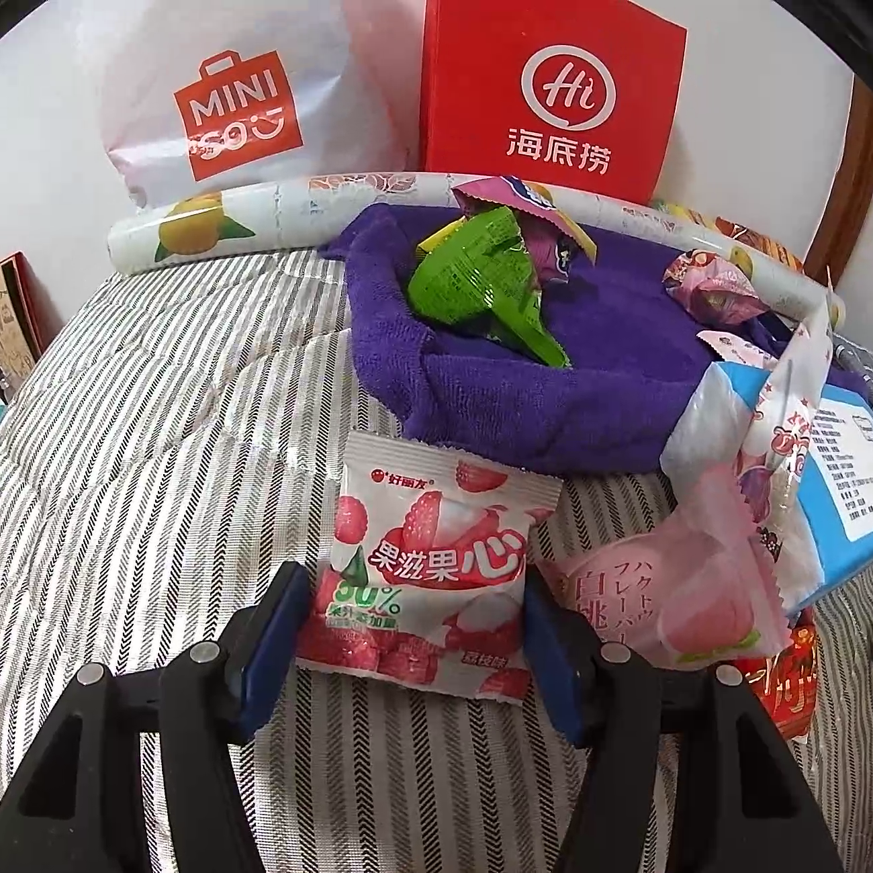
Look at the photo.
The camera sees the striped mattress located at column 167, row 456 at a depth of 15.1 cm.
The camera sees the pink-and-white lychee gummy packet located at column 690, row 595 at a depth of 8.0 cm.
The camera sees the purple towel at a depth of 12.9 cm.
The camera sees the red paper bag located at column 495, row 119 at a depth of 24.1 cm.
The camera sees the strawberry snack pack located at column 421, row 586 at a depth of 10.3 cm.
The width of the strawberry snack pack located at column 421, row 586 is 5.1 cm.
